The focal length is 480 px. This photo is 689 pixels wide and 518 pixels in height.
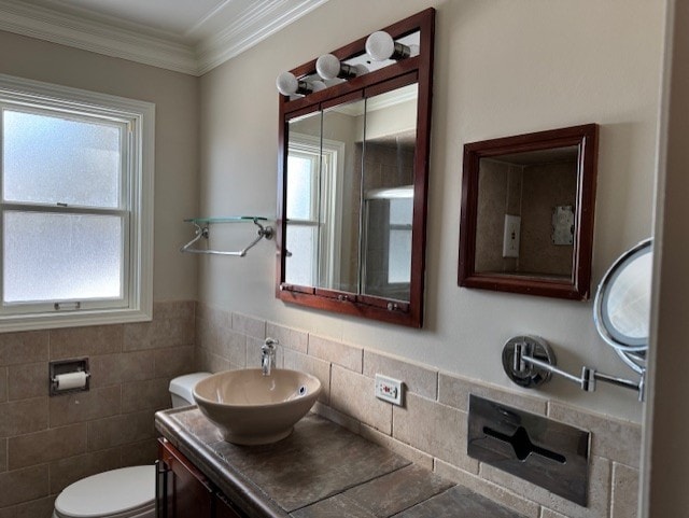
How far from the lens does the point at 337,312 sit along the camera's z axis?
1.79 m

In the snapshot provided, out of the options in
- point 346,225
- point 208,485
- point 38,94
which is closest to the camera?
point 208,485

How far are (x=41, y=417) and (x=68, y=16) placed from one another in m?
1.92

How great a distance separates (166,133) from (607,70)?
2243 mm

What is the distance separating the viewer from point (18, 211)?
91.2 inches

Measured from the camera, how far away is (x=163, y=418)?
5.77 ft

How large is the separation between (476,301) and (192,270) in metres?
1.90

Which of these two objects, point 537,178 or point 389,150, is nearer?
point 537,178

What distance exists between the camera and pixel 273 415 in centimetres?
149

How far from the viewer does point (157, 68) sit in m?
2.61

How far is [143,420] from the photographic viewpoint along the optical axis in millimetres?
2623

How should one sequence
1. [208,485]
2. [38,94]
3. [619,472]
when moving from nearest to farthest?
1. [619,472]
2. [208,485]
3. [38,94]

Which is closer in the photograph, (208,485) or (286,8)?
(208,485)

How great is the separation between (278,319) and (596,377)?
4.51 feet

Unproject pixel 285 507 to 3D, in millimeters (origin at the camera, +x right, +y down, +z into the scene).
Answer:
(-148, 626, 1213)

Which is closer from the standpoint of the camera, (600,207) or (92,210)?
(600,207)

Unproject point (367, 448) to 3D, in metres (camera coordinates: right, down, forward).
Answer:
(0.08, 0.62, 1.58)

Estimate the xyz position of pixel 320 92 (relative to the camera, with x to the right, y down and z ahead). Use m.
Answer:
(-0.09, -0.65, 1.88)

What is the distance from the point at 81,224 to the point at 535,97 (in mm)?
2258

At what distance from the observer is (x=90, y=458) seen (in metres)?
2.48

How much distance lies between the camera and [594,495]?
3.56 ft

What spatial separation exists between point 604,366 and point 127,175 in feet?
7.92

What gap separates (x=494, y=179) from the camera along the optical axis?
134cm
